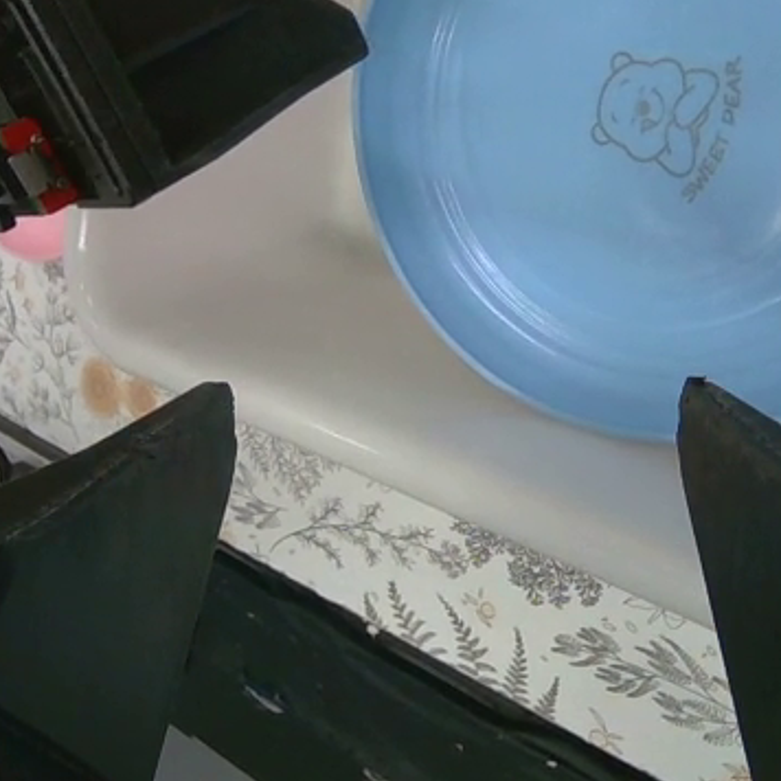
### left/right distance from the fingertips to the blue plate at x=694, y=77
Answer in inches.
Right by 2.8 inches

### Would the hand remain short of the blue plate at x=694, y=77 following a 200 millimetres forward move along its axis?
No

